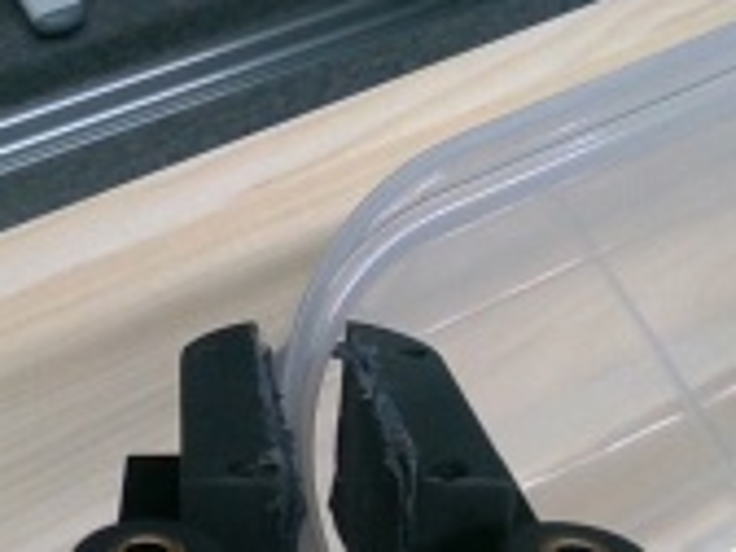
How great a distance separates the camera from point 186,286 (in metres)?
0.261

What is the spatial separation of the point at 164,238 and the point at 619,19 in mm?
176

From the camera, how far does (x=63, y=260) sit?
0.856 feet

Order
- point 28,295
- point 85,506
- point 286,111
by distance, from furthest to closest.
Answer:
point 286,111
point 28,295
point 85,506

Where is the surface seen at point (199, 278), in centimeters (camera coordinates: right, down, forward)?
(-4.8, 0.1, 26.4)

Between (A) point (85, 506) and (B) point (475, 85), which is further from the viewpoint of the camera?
(B) point (475, 85)

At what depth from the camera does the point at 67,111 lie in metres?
1.180

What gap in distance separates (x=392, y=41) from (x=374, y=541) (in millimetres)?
1295

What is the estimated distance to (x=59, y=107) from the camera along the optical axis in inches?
46.49

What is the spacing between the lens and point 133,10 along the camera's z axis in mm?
1293

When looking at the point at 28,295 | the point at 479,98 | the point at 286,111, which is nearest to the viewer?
the point at 28,295

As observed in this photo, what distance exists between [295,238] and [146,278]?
0.146 feet

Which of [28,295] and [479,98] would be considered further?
[479,98]

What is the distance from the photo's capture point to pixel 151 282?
261 millimetres

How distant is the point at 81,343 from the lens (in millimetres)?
247

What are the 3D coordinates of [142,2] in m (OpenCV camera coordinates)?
(-0.313, -0.377, 1.306)

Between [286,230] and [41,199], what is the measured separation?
2.970 ft

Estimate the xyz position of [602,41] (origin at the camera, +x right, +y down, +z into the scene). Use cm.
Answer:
(7.6, -7.7, 33.7)

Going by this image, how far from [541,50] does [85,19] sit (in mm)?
1075

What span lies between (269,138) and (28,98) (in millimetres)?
990

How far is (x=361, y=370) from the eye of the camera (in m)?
0.103

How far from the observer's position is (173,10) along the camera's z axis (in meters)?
1.304
